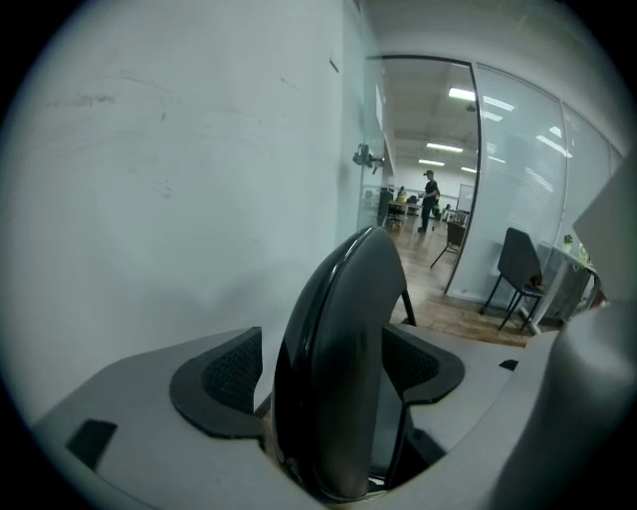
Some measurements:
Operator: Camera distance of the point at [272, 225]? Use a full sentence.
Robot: The image puts the point at [272, 225] at a depth of 36.3 cm.
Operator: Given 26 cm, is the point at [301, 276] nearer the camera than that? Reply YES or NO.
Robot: NO.
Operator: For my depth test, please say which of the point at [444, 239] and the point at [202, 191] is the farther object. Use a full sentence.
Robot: Of the point at [444, 239] and the point at [202, 191], the one sitting further away is the point at [444, 239].
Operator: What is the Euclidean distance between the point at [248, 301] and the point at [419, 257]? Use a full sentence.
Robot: The point at [419, 257] lies at a distance from the point at [248, 301] of about 250.1 cm.
